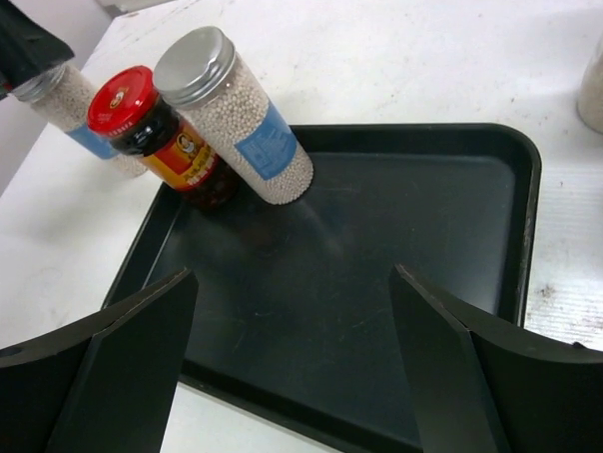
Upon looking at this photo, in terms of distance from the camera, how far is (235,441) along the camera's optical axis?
0.935 feet

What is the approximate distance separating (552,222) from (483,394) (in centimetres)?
23.6

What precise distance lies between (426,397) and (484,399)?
0.04m

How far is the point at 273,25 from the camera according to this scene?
1.651 feet

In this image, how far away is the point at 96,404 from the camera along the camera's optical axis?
0.08 metres

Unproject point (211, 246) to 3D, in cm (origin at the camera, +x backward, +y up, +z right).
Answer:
(-37.6, -1.9, -8.6)

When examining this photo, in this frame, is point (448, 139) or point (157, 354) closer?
point (157, 354)

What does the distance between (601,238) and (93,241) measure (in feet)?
1.58

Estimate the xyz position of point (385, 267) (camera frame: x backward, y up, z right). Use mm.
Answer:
(-294, -31, 63)

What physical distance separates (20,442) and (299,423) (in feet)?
0.71

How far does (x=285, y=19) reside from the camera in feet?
1.64

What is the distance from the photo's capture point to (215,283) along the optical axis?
0.35 m

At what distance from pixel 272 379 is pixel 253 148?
172mm

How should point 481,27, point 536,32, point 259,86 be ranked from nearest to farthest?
point 259,86
point 536,32
point 481,27

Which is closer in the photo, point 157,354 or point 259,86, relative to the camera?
point 157,354

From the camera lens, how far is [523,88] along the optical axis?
0.32 metres

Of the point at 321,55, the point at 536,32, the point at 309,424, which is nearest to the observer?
the point at 309,424

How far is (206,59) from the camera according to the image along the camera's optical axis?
24.5 cm

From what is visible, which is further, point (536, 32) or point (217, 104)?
point (536, 32)

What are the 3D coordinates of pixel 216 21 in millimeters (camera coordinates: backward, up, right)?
(-571, 300, -125)

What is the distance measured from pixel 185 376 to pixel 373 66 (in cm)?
33.6

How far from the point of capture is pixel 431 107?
0.34 meters

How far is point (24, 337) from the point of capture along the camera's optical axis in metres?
0.43
